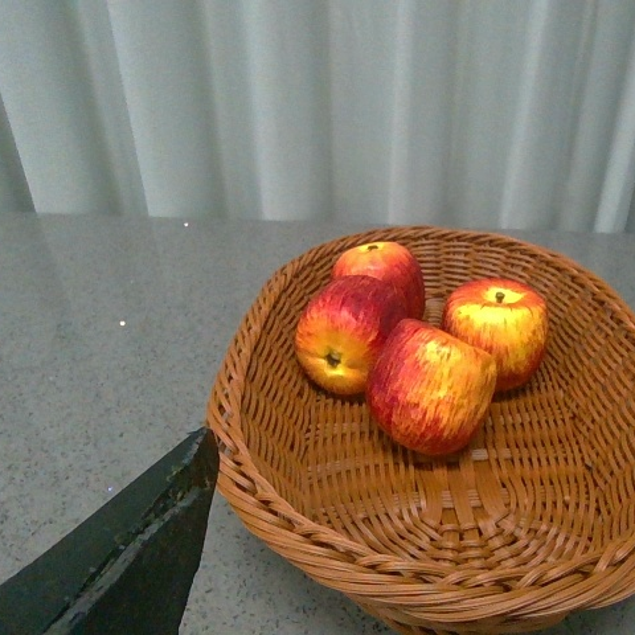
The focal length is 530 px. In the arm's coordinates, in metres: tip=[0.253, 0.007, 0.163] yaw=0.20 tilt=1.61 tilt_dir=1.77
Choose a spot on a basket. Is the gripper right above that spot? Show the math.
Basket: pixel (291, 475)
Where the gripper would land: below the image
Offset right in the image ~ -0.052 m
Offset up in the image ~ 0.118 m
Image right, in the arm's axes = (cos(yaw), sin(yaw)) = (cos(0.20), sin(0.20)) = (0.980, 0.199)
Image up, in the arm's axes = (-sin(yaw), cos(yaw)) = (-0.199, 0.980)
Move = offset right * image right + offset up * image up = -0.052 * (0.980, 0.199) + 0.118 * (-0.199, 0.980) = (-0.074, 0.105) m
New position = tip + move = (0.253, 0.007) + (-0.074, 0.105) = (0.179, 0.112) m
Distance to move = sqrt((-0.074)**2 + 0.105**2) = 0.128 m
Lined up (within 0.02 m)? 0.128 >= 0.02, so no
